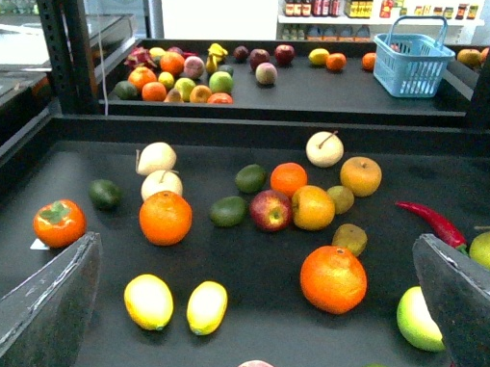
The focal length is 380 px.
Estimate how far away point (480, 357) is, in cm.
7.8
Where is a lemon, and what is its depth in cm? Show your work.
Position in the image: (149, 303)
Edge pixels: (148, 274), (148, 329)
Size in pixels = 329 - 274 = 55 px
Actual size ≈ 7.9 cm
Depth = focal length · actual size / size in pixels = 380 · 7.9 / 55 = 54.6 cm
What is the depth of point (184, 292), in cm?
62.5
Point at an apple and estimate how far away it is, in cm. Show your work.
Position in the image: (271, 205)
Edge pixels: (249, 210), (292, 210)
Size in pixels = 292 - 249 = 43 px
Actual size ≈ 8.0 cm
Depth = focal length · actual size / size in pixels = 380 · 8.0 / 43 = 70.7 cm
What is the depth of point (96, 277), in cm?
10.1
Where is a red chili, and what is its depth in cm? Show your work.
Position in the image: (447, 231)
Edge pixels: (407, 201), (466, 246)
Size in pixels = √((466 - 407)² + (246 - 201)²) = 74 px
Actual size ≈ 14.5 cm
Depth = focal length · actual size / size in pixels = 380 · 14.5 / 74 = 74.5 cm
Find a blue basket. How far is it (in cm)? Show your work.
Position in the image: (410, 69)
Edge pixels: (377, 56), (453, 58)
Size in pixels = √((453 - 377)² + (58 - 56)²) = 76 px
Actual size ≈ 26.9 cm
Depth = focal length · actual size / size in pixels = 380 · 26.9 / 76 = 134.5 cm
